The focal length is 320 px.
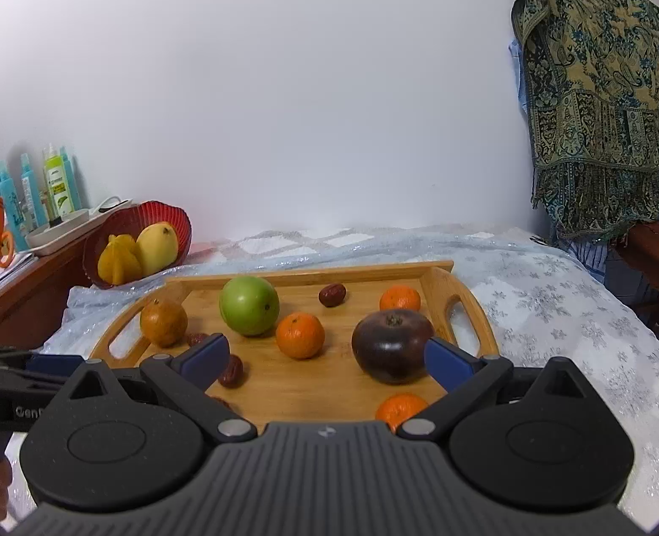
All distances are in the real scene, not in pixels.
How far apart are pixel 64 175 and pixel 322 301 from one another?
0.700 meters

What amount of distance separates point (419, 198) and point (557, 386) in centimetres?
60.9

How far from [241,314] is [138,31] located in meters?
0.741

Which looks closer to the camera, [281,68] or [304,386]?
[304,386]

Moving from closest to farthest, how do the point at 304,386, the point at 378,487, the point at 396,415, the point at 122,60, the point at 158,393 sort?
1. the point at 378,487
2. the point at 158,393
3. the point at 396,415
4. the point at 304,386
5. the point at 122,60

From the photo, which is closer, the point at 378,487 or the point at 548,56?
the point at 378,487

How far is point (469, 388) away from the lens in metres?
0.071

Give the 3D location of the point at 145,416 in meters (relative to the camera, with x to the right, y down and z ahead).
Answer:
(-0.040, 0.033, 0.055)

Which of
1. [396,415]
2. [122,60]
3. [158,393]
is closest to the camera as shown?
[158,393]

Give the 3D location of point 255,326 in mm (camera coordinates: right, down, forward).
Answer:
(-69, 55, 286)

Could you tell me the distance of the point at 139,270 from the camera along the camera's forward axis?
437mm

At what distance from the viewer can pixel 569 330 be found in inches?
10.05

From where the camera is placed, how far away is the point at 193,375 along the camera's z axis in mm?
95

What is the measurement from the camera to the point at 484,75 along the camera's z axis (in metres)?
0.504

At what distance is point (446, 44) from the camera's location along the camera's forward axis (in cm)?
48.6

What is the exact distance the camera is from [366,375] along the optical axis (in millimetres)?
246

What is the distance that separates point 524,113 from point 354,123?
1.234 feet

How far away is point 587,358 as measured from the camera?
21.5 centimetres

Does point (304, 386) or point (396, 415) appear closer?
point (396, 415)

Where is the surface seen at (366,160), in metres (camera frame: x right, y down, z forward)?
(0.075, -0.218, 0.613)

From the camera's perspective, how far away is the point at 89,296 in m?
0.405

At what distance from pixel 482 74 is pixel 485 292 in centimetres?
47.2

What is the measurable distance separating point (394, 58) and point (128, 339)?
25.49 inches
